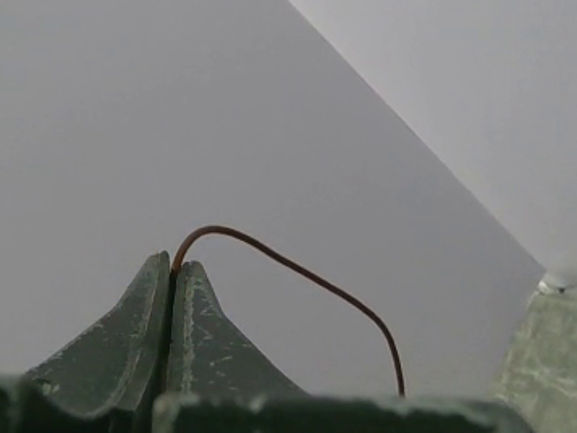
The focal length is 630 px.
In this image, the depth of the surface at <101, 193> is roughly 61.1 cm.
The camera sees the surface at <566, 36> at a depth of 61.6 cm.
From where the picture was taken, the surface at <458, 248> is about 81.9 cm away.
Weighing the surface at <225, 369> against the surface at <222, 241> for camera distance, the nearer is the surface at <225, 369>.
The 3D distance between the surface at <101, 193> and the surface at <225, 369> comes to 55.8 cm.
